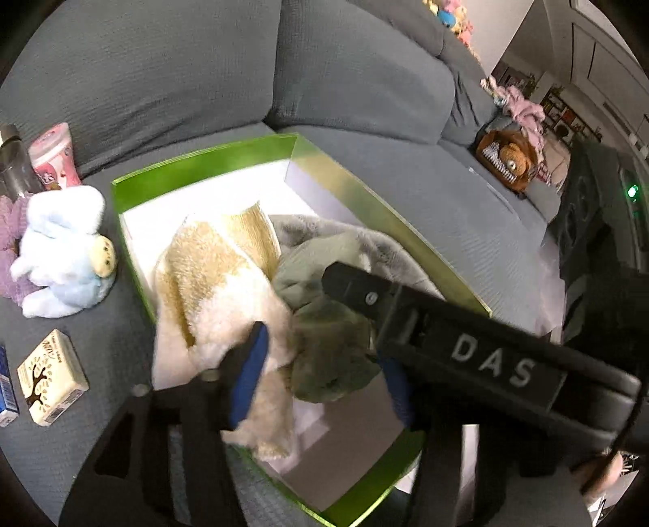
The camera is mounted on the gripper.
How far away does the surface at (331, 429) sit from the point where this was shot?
Around 0.15m
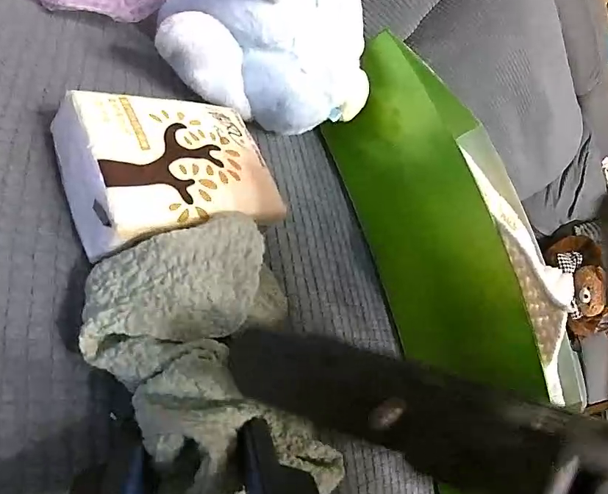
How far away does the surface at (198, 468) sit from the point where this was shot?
Around 0.09m
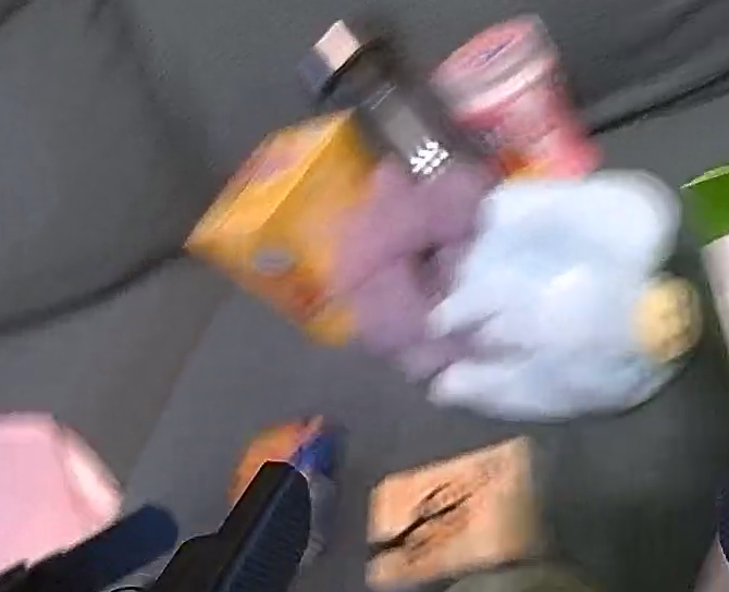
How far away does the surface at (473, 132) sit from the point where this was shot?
Around 0.39m
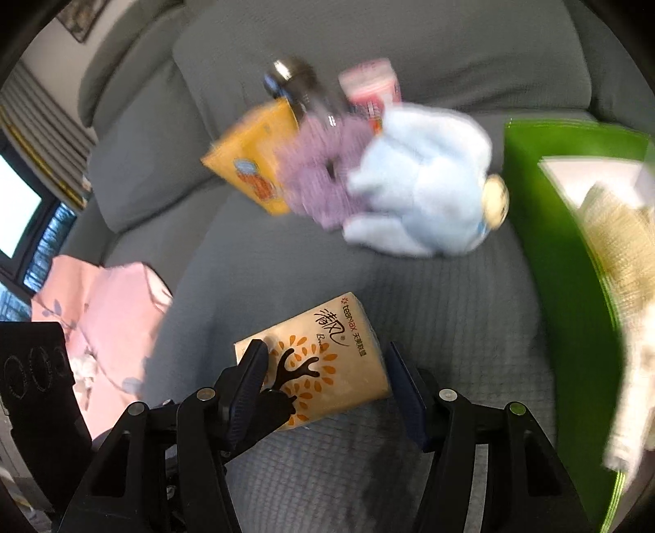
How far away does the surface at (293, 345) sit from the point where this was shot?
Around 0.11m
